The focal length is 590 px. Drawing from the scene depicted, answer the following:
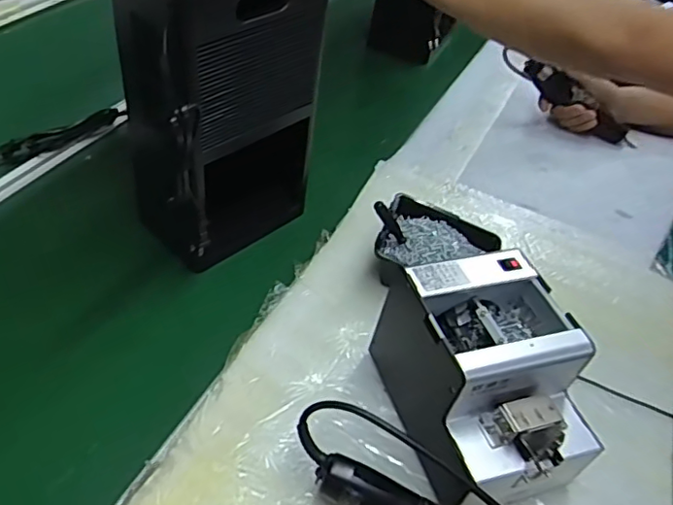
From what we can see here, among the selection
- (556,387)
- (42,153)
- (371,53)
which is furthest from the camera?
(371,53)

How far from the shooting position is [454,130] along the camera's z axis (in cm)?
103.5

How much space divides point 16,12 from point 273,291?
100.5 centimetres

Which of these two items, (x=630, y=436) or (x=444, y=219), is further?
(x=444, y=219)

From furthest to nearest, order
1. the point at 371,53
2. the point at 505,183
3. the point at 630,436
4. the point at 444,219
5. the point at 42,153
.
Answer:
the point at 371,53
the point at 505,183
the point at 42,153
the point at 444,219
the point at 630,436

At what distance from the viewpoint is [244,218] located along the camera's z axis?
73.1 centimetres

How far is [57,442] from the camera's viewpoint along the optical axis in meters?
0.712

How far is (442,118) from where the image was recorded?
108.9 cm

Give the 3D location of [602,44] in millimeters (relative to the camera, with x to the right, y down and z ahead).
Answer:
(296, -235, 696)

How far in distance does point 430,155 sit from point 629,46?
320 millimetres

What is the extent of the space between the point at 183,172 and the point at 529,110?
73.8 centimetres

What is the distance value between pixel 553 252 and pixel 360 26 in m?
0.783

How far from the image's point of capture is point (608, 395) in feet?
2.135

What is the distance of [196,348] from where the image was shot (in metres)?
0.722

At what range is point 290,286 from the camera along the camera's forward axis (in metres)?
0.708

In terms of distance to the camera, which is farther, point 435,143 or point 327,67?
point 327,67

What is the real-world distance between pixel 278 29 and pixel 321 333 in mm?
331

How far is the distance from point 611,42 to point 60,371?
76.1 centimetres

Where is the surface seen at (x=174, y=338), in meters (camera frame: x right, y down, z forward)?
(-0.206, 0.109, 0.729)

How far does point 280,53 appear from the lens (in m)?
0.615

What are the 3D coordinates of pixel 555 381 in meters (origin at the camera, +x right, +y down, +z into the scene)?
(0.190, 0.113, 0.550)

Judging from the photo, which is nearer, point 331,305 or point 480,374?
point 480,374

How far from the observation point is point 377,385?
2.038 feet
